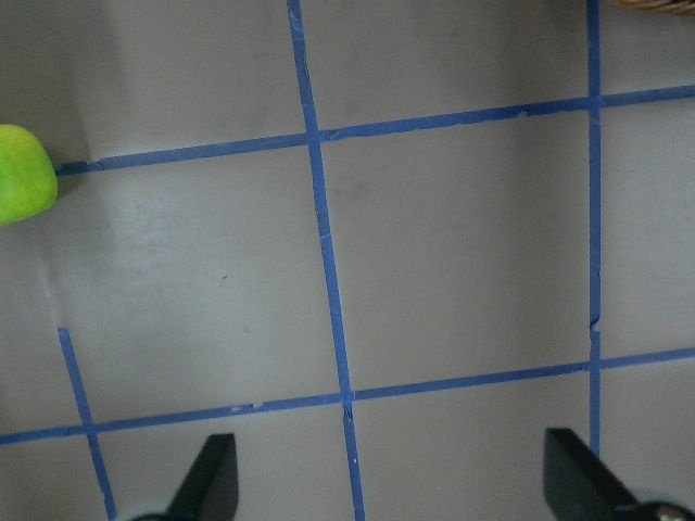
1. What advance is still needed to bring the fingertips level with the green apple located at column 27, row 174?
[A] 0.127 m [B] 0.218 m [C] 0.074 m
[B]
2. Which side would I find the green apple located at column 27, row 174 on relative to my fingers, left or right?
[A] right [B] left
[B]
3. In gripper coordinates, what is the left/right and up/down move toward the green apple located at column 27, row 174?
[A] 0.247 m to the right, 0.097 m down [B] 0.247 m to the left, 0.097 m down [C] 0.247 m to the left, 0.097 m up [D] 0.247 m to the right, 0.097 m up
[C]
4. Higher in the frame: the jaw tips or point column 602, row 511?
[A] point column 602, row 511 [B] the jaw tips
[B]
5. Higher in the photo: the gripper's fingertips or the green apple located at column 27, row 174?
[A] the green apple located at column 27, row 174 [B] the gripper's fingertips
[A]
